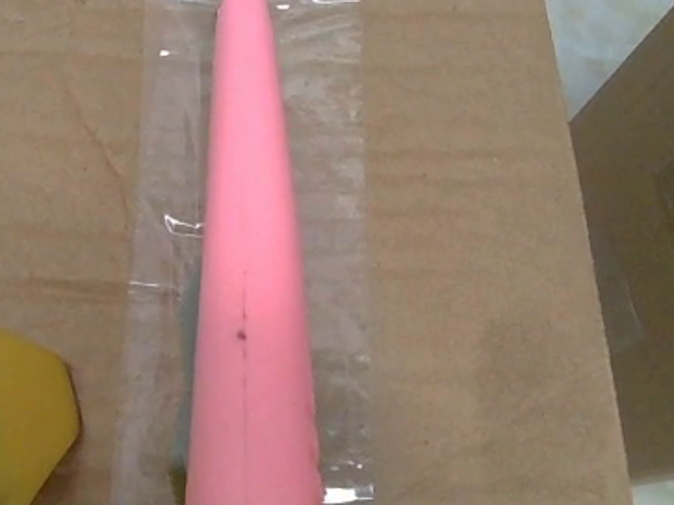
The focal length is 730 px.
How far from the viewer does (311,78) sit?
14.5 cm

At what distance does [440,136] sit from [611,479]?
7.1cm

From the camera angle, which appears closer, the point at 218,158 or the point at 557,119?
the point at 218,158

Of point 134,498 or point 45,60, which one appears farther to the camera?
point 45,60

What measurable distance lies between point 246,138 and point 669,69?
0.575ft

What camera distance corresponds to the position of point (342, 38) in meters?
0.150

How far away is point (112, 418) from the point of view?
4.74 inches

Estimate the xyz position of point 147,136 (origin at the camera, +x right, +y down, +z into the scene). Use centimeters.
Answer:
(-3.7, -2.2, 13.9)

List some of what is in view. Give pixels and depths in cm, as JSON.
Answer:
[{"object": "sealed box", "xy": [450, 203], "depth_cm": 14.5}, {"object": "pink utility knife", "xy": [246, 296], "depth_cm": 8.4}]

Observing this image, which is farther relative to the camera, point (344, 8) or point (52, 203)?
point (344, 8)

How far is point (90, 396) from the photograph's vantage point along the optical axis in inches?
4.76

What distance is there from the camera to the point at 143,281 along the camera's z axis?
0.129 m

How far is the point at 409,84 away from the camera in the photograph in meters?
0.152

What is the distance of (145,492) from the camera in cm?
11.7

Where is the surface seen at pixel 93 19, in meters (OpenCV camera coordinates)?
(-0.050, -0.048, 0.147)

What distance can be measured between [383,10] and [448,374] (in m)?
0.076

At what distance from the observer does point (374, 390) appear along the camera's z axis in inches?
5.10
